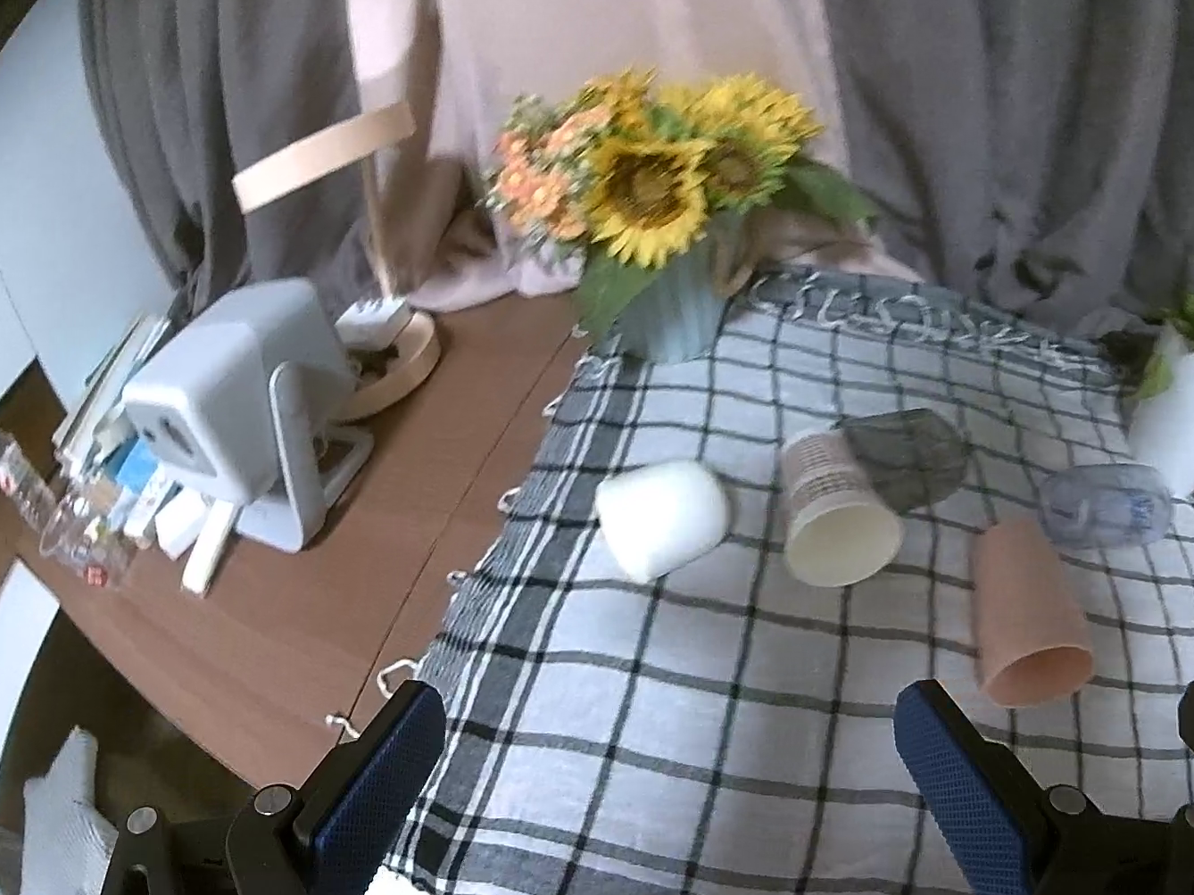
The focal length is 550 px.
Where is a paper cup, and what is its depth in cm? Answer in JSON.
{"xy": [837, 510], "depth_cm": 31.2}
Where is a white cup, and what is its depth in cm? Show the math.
Position in the image: (662, 519)
Opposite edges: (604, 538), (727, 497)
Size in the image = sqrt((727 - 604)^2 + (538 - 497)^2) = 130 px
Actual size ≈ 8.2 cm
Depth = focal length * actual size / size in the image = 550 * 8.2 / 130 = 34.7 cm
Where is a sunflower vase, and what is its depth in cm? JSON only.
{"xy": [667, 307], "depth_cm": 46.3}
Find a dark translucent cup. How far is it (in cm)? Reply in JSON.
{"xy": [907, 457], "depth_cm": 36.1}
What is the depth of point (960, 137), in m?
0.366
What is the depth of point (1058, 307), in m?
0.468
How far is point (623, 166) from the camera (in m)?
0.312
